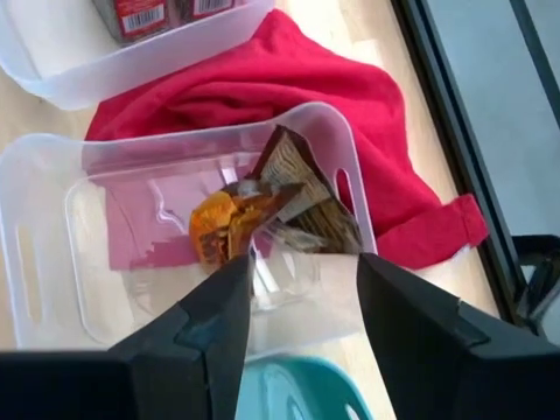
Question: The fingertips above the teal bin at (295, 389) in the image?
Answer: yes

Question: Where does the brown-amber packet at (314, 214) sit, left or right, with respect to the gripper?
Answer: right

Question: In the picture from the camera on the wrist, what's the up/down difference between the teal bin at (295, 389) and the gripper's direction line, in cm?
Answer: down by 16.8 cm

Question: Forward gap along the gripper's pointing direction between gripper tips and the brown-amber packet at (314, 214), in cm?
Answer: approx. 10.3 cm

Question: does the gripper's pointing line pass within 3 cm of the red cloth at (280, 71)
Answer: no

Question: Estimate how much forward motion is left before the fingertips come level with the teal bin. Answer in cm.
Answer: approx. 12.0 cm

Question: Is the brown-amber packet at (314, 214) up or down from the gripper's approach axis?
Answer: down

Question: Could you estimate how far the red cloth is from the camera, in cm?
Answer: approx. 26.1 cm

